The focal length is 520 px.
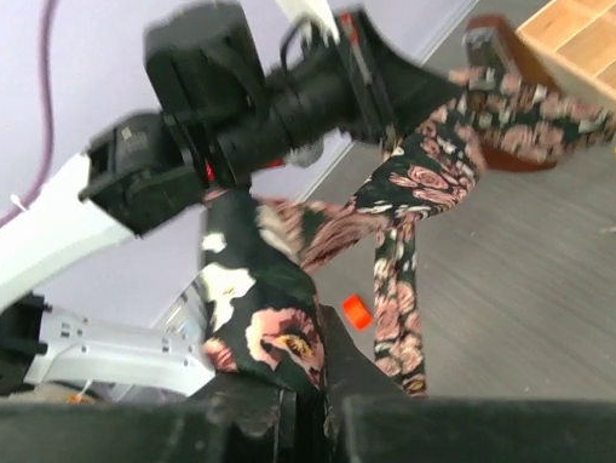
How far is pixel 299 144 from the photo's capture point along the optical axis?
39.3 centimetres

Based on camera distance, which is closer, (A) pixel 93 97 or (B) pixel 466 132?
(B) pixel 466 132

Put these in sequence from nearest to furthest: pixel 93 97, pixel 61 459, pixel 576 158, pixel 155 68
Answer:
pixel 61 459, pixel 155 68, pixel 576 158, pixel 93 97

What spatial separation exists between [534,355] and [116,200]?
0.450 metres

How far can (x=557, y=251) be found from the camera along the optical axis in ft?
1.959

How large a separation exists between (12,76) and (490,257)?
2.078 feet

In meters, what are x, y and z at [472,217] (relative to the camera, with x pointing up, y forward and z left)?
(0.018, 0.685, -0.217)

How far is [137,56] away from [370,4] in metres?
0.397

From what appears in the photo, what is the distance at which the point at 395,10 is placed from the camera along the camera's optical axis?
0.908 meters

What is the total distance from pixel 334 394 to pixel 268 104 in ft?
1.023

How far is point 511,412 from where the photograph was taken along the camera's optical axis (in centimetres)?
3.3

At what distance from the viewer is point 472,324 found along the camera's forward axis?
61.3cm

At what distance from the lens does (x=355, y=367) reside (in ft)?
0.302

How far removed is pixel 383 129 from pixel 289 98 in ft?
0.244

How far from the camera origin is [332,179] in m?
0.876

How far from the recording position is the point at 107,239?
1.323 ft

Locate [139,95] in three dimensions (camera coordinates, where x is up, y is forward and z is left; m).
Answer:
(0.191, 0.748, 0.237)

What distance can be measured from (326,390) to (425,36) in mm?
993

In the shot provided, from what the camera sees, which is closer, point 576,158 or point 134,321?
point 576,158

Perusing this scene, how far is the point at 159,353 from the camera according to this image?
1.841 ft

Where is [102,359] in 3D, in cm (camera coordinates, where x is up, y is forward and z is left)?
(-12.9, 52.3, 20.6)

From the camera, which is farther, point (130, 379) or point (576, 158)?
point (576, 158)

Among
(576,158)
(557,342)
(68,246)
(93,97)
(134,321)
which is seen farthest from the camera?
(134,321)
